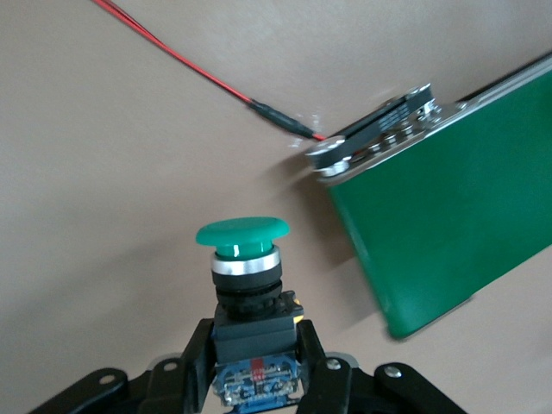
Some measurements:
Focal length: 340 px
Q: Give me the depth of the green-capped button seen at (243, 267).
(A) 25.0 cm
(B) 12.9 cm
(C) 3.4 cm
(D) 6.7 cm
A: B
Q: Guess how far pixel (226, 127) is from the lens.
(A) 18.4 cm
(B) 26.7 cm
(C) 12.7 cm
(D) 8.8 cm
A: B
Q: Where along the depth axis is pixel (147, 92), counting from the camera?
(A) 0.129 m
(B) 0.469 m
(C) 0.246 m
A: C
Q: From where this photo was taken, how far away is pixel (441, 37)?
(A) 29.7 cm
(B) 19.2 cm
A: A
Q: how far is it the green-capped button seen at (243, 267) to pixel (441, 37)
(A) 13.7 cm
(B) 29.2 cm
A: B
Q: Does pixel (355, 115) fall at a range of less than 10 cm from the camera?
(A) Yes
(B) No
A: B
